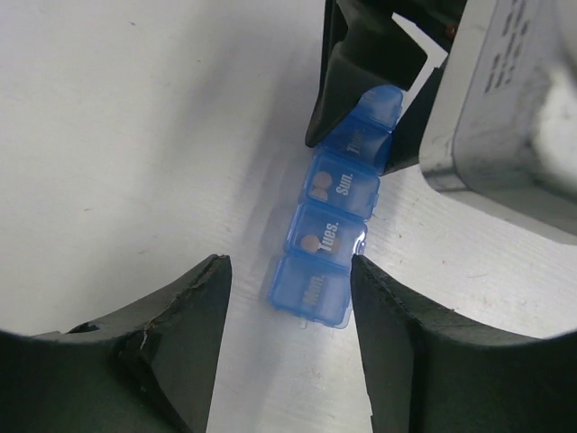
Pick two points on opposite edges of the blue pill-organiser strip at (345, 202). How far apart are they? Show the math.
Real size ≈ 3.9 cm
Endpoints: (302, 191), (372, 209)
Apparent size = √((372 − 302)² + (209 − 191)²) = 72 px
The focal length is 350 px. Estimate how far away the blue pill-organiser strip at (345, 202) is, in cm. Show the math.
Depth = focal length × real size / apparent size = 350 × 3.9 / 72 = 19.0 cm
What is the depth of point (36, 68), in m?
0.18
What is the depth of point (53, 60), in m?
0.19
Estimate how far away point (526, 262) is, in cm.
23.2
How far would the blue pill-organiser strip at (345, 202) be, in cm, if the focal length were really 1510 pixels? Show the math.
Depth = focal length × real size / apparent size = 1510 × 3.9 / 72 = 81.8 cm
